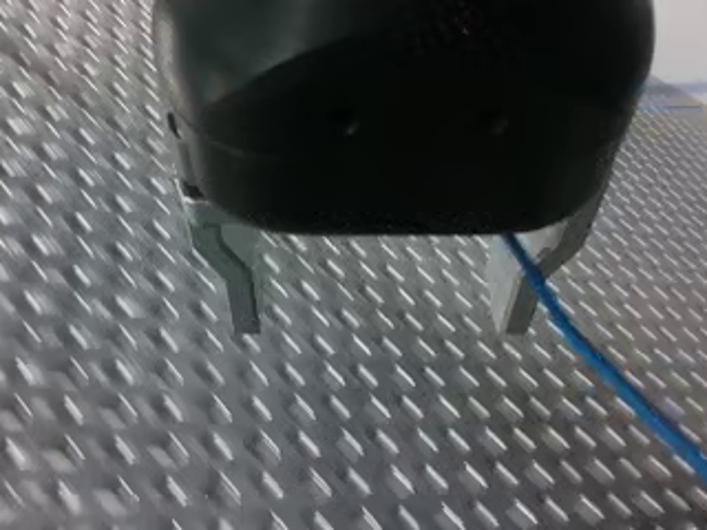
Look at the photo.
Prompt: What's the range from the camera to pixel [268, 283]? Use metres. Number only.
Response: 0.261

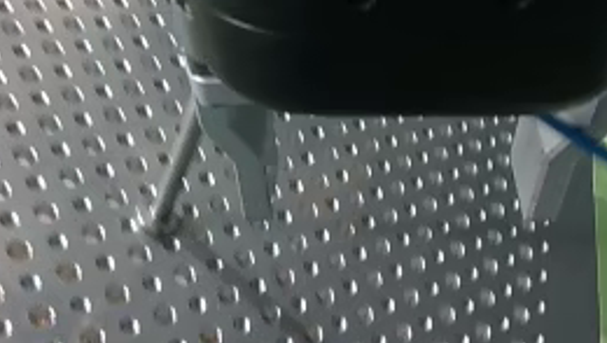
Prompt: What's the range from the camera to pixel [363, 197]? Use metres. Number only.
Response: 0.360

